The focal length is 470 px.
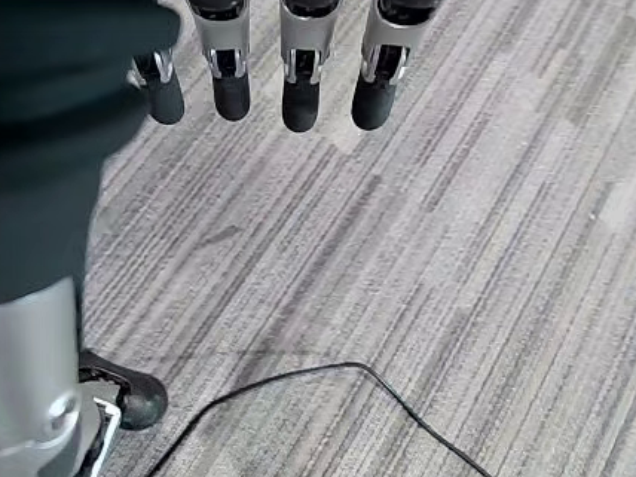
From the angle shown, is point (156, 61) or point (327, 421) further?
point (327, 421)

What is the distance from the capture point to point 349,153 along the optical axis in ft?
2.07

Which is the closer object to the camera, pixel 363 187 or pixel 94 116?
pixel 94 116

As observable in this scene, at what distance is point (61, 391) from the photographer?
90 mm

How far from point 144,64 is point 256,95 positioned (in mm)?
435

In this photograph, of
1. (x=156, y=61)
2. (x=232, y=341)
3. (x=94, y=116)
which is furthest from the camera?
(x=232, y=341)

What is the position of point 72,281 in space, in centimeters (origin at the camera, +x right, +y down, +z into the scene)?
(-3.8, 0.7, 6.9)

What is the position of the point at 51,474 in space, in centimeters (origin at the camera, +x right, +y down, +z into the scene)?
(-9.8, 8.7, 16.4)

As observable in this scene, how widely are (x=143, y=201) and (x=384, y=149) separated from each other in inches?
12.82

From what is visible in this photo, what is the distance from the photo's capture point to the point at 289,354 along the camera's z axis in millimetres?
564

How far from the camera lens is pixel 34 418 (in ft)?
0.30

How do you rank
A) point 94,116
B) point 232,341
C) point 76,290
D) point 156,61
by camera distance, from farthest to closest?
point 232,341, point 156,61, point 76,290, point 94,116

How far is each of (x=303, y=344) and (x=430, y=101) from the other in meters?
0.39

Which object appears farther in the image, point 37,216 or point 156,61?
point 156,61

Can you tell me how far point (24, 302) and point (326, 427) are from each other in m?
0.55

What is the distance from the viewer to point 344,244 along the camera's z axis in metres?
0.61

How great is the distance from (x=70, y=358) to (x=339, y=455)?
0.54 m

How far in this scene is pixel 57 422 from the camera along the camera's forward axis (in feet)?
0.33

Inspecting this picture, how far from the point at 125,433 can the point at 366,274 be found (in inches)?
13.29

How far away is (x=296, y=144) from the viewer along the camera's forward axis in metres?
0.60

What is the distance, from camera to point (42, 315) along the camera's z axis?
0.07 meters

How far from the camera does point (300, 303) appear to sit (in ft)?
1.89

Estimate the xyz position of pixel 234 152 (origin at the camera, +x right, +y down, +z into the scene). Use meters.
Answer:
(-0.105, -0.108, 0.575)
